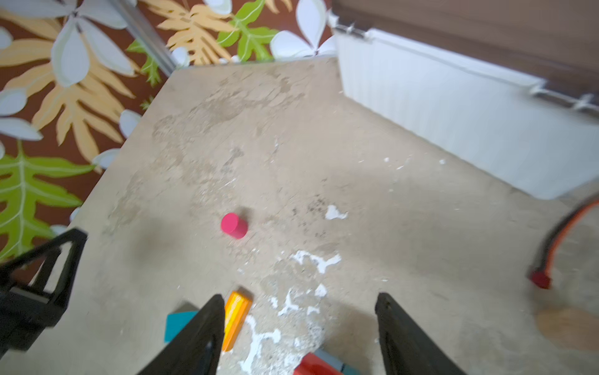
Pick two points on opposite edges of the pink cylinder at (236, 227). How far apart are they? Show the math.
True span ≈ 4.0 cm
Edges: (222, 219), (246, 233)
Span in pixels = sqrt((246 - 222)^2 + (233 - 219)^2) = 28 px
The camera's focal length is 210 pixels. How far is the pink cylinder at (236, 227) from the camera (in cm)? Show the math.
Distance = focal length * true span / span in pixels = 210 * 4.0 / 28 = 30.0 cm
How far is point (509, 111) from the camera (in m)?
0.191
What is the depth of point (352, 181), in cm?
31.8
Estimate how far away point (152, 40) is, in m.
0.596
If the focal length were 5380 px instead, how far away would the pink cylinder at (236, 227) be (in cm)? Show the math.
Distance = focal length * true span / span in pixels = 5380 * 4.0 / 28 = 768.6 cm
